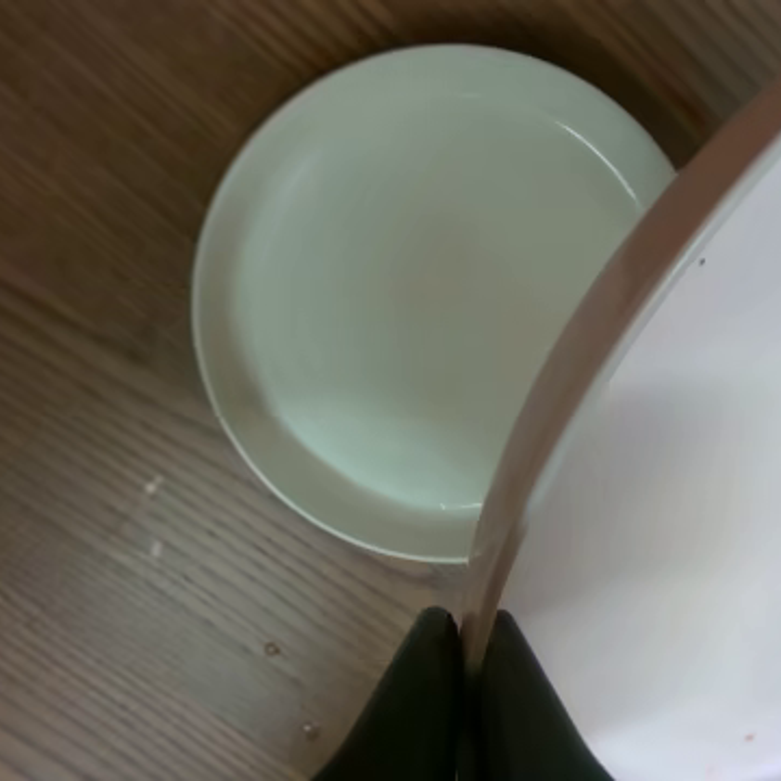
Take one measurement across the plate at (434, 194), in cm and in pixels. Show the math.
Physical size ≈ 18.4 cm
Opposite edges: (278, 491), (514, 54)
Apparent size = √((514 - 278)² + (491 - 54)²) = 497 px
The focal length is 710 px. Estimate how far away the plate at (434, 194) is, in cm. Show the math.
Distance = focal length · physical size / apparent size = 710 · 18.4 / 497 = 26.3 cm
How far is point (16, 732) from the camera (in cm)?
31.3
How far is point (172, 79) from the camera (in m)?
0.251
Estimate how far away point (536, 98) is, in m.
0.259
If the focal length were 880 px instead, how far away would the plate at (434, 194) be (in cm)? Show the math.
Distance = focal length · physical size / apparent size = 880 · 18.4 / 497 = 32.6 cm
